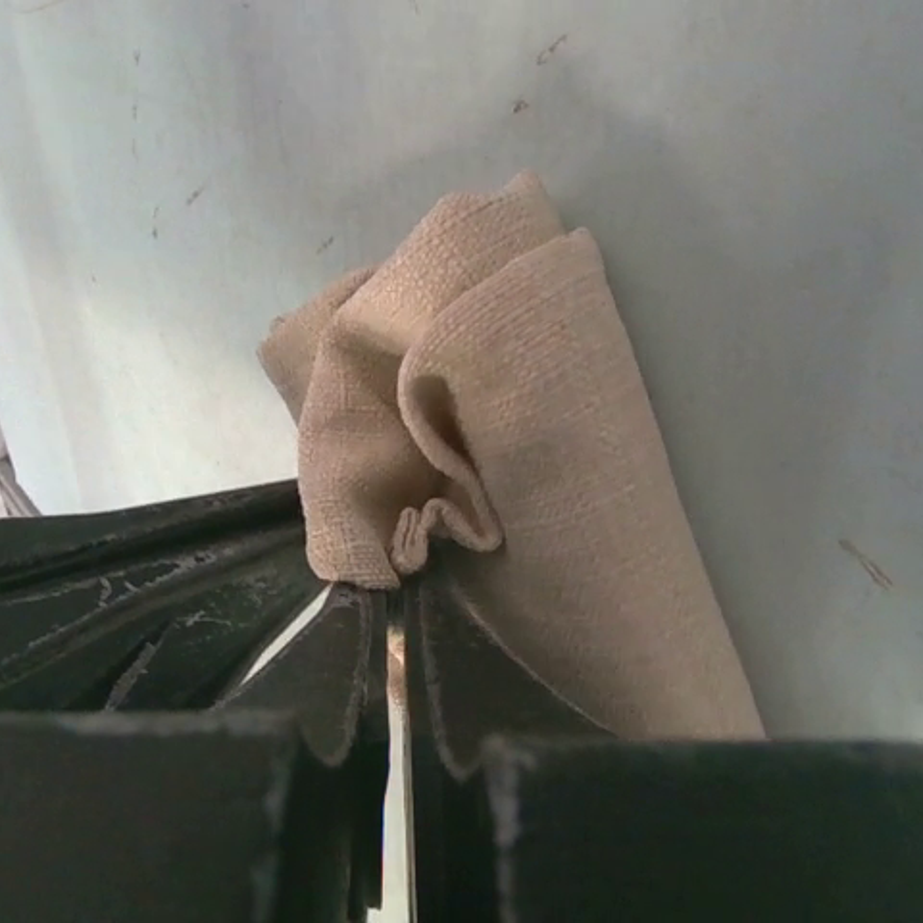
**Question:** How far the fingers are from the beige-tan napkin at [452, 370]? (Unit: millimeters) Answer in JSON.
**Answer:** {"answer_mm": 50}

